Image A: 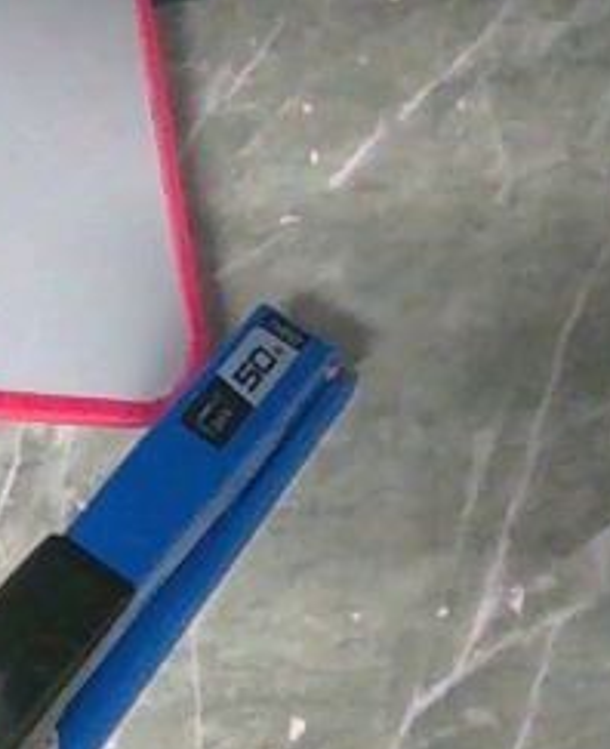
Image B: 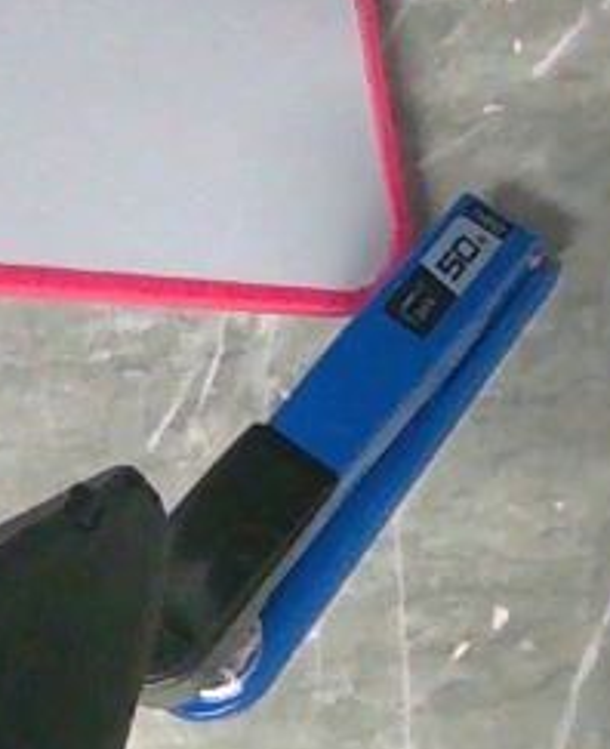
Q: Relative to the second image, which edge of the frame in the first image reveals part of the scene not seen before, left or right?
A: Right
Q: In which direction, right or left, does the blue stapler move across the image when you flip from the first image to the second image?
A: Right
